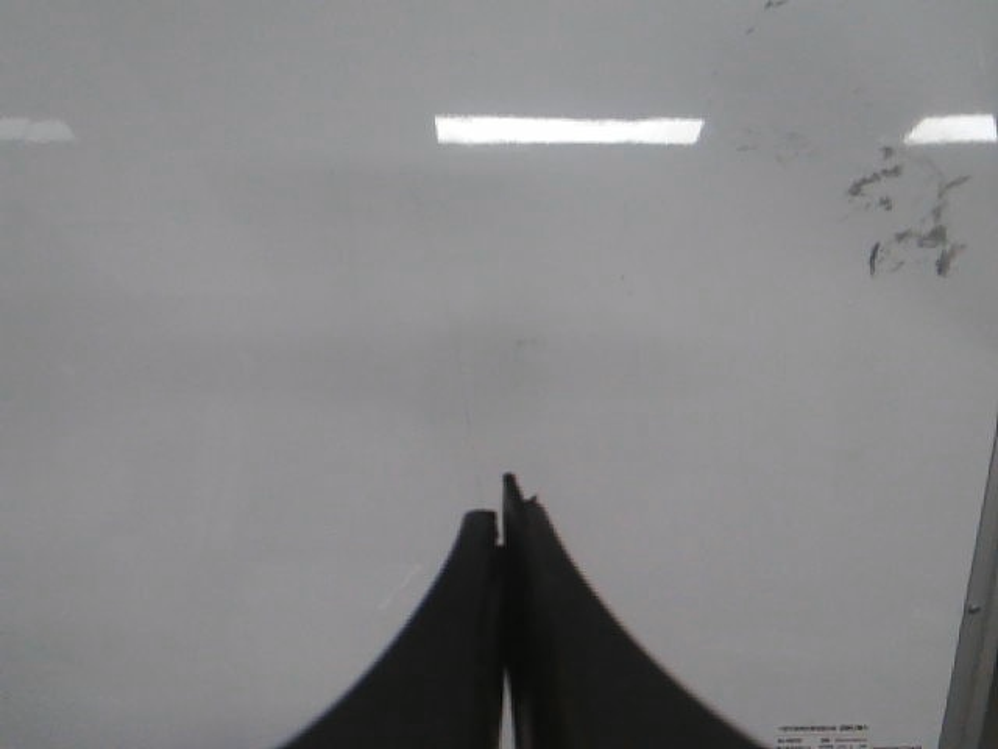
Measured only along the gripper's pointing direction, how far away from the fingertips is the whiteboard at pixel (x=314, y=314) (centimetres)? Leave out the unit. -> 23.8
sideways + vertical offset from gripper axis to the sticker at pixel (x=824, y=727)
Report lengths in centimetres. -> right by 16.6 / down by 25.0
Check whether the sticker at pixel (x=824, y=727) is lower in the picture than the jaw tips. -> yes
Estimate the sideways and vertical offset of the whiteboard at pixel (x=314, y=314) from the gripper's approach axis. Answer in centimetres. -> left by 8.7 / down by 3.5
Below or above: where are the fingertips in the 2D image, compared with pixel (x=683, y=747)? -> above
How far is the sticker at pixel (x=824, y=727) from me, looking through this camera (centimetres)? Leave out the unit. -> 40.2
